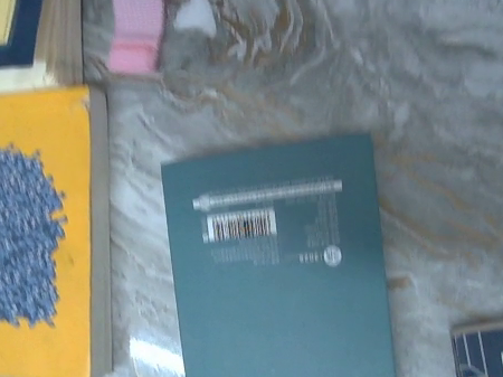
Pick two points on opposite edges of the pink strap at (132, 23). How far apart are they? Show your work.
True size ~ 2.4 cm
Edges: (114, 23), (163, 25)
Size in pixels = sqrt((163 - 114)**2 + (25 - 23)**2) = 49 px
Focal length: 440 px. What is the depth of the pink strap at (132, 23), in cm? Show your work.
Distance from the camera = focal length * true size / size in pixels = 440 * 2.4 / 49 = 21.6 cm
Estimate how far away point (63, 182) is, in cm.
20.8
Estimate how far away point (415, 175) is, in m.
0.181
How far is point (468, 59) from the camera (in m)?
0.174
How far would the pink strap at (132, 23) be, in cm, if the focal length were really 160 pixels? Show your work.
Distance from the camera = focal length * true size / size in pixels = 160 * 2.4 / 49 = 7.8 cm
